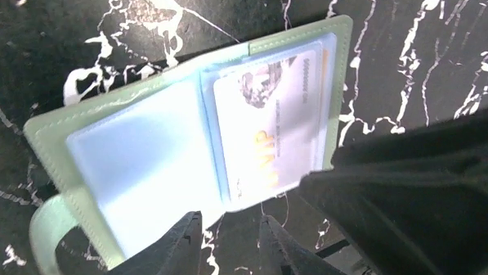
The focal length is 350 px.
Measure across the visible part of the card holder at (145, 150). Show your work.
Physical size ≈ 17.1 cm
Edge pixels: (38, 209), (341, 96)
Apparent size = √((341 − 38)² + (209 − 96)²) = 323 px
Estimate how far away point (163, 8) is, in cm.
14.0
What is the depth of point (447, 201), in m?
0.121
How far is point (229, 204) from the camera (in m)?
0.213
